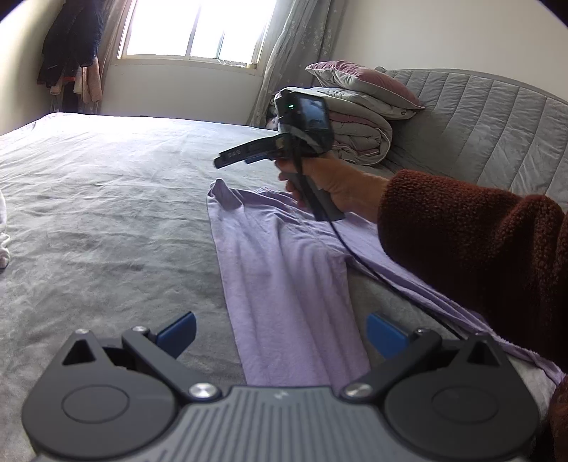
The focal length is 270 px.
Query: What's the depth to the spot at (x=107, y=215), in cm? Tell me briefly.
Result: Somewhere near 31.5 cm.
Query: What's the depth to the spot at (x=446, y=111), in cm? Tell me briefly.
Result: Somewhere near 91.2 cm.
Query: What's the depth to the spot at (x=358, y=364), in cm? Tell me briefly.
Result: Somewhere near 20.9 cm.
Query: What's the depth to the spot at (x=273, y=59), in cm? Tell me briefly.
Result: Somewhere near 191.1 cm.
Query: What's the depth to the spot at (x=183, y=171), in cm? Tell me briefly.
Result: Somewhere near 53.4 cm.
Query: What's the depth to the spot at (x=453, y=156), in cm? Tell me briefly.
Result: Somewhere near 86.3 cm.
Query: Measure how far the spot at (x=183, y=171) and the spot at (x=107, y=215) are from each other. Answer in cm. Tell me briefly.
Result: It comes to 25.2 cm.
Query: The spot at (x=358, y=364) and the spot at (x=359, y=143): distance, in cm? Tell me briefly.
Result: It's about 109.8 cm.
